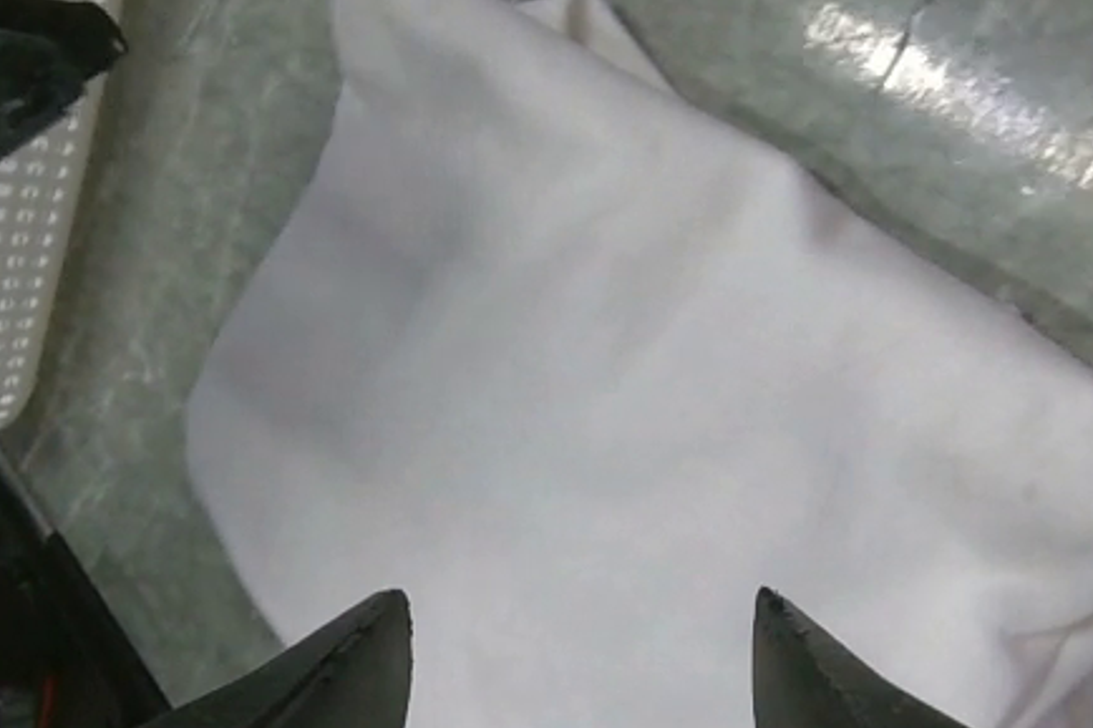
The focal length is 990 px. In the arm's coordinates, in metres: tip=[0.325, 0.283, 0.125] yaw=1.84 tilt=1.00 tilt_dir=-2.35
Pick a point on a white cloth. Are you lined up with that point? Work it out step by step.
White cloth: pixel (567, 371)
Where the gripper would land if it went straight down: (835, 559)
Error right in the picture: about -0.077 m
Error up in the picture: about 0.044 m
Picture right, in the arm's axes = (cos(yaw), sin(yaw)) = (cos(1.84), sin(1.84)) = (-0.266, 0.964)
Picture up, in the arm's axes = (-sin(yaw), cos(yaw)) = (-0.964, -0.266)
Move = error right * picture right + error up * picture up = -0.077 * (-0.266, 0.964) + 0.044 * (-0.964, -0.266) = (-0.022, -0.086) m
Target = tip + move = (0.325, 0.283) + (-0.022, -0.086) = (0.303, 0.197) m
Distance to move = sqrt((-0.022)^2 + (-0.086)^2) = 0.089 m
Lined up (within 0.02 m)? 0.089 >= 0.02, so no
